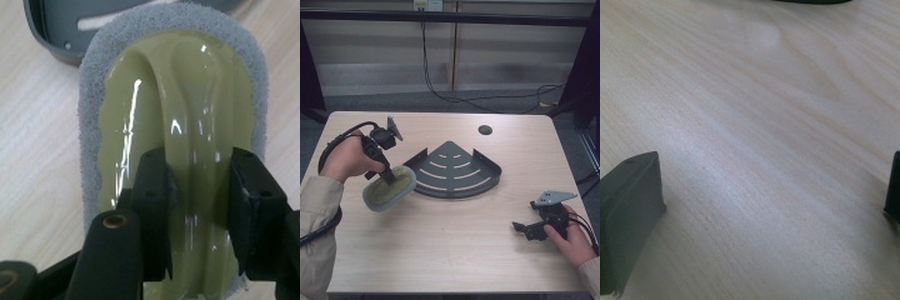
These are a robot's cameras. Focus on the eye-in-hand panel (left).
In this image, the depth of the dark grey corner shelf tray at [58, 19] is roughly 0.206 m.
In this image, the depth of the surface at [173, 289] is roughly 0.101 m.
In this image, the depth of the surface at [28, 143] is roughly 0.219 m.
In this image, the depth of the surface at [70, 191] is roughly 0.225 m.
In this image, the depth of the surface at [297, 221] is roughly 0.070 m.
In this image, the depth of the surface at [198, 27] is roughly 0.111 m.
